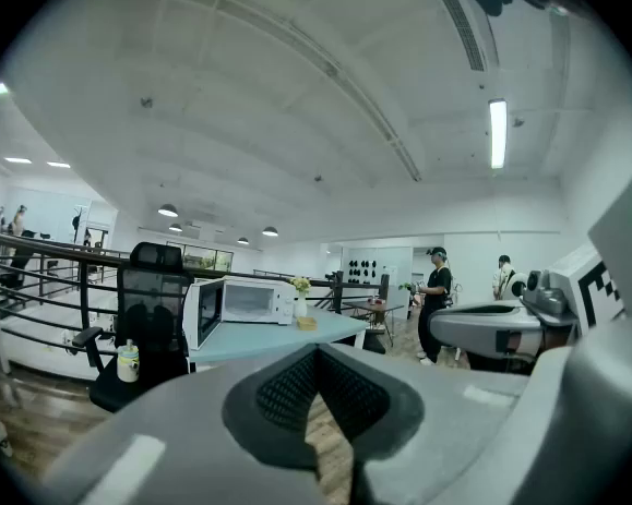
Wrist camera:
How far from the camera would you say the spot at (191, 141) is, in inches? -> 103.4
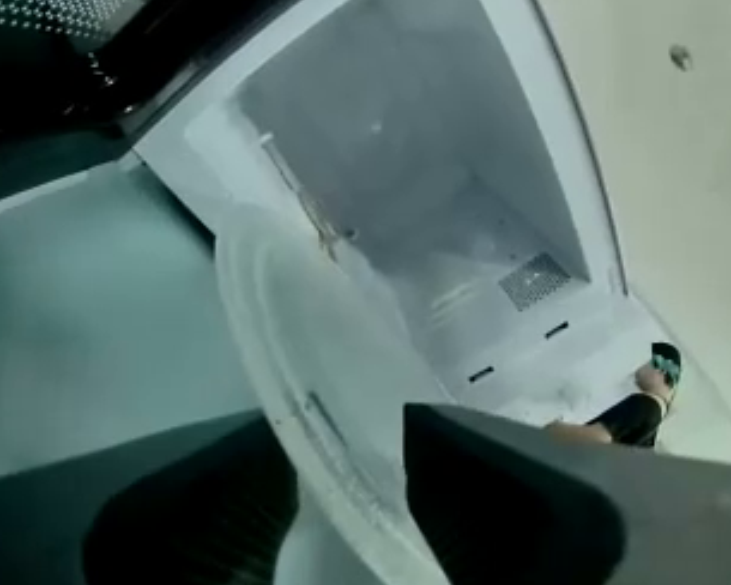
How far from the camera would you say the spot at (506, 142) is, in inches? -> 11.0
